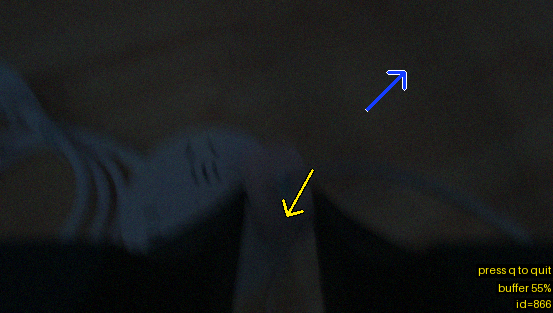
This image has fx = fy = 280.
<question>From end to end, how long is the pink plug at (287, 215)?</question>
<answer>0.046 meters</answer>
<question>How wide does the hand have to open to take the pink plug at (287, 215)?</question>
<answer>0.029 meters</answer>
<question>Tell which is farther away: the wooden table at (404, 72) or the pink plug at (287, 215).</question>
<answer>the wooden table</answer>
